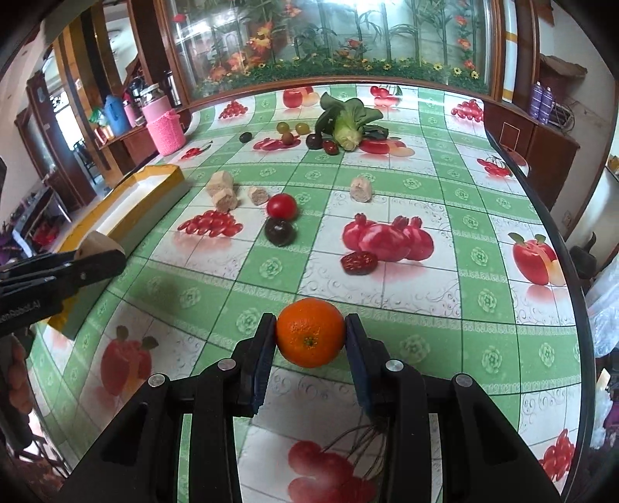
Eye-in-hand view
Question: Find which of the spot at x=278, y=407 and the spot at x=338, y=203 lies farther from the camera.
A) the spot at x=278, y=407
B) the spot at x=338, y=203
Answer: B) the spot at x=338, y=203

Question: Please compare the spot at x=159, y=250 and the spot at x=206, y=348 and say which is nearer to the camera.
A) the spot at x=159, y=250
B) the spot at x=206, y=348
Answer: B) the spot at x=206, y=348

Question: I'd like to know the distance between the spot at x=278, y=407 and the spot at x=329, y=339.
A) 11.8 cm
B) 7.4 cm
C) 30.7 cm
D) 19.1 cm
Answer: B) 7.4 cm

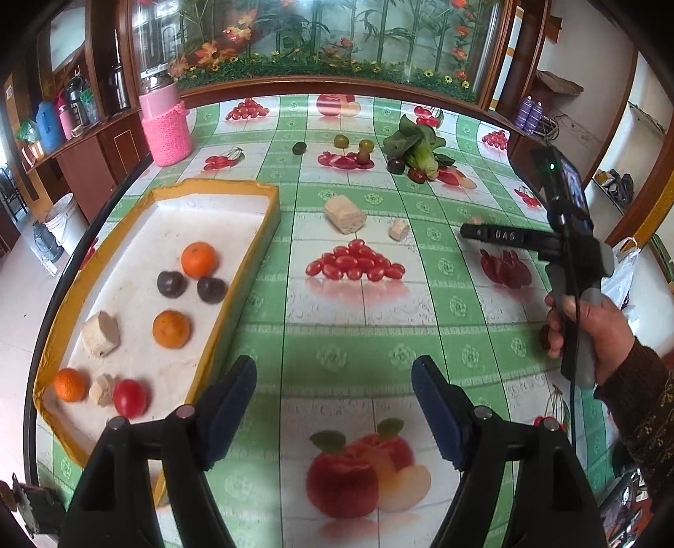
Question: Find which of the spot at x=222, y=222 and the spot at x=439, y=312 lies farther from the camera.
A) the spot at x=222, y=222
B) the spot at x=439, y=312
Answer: A) the spot at x=222, y=222

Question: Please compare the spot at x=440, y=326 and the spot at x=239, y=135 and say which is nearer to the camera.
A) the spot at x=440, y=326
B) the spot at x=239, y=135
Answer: A) the spot at x=440, y=326

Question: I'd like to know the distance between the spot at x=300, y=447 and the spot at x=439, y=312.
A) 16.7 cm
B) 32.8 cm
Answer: A) 16.7 cm

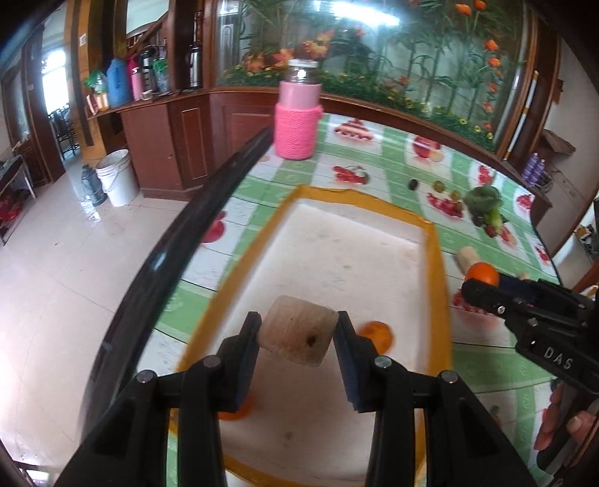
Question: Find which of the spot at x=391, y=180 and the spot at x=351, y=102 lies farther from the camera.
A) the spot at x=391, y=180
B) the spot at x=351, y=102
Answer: B) the spot at x=351, y=102

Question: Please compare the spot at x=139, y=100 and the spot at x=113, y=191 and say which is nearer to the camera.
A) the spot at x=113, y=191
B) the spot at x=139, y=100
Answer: B) the spot at x=139, y=100

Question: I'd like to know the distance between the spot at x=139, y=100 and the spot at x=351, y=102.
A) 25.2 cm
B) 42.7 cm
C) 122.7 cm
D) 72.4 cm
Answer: C) 122.7 cm

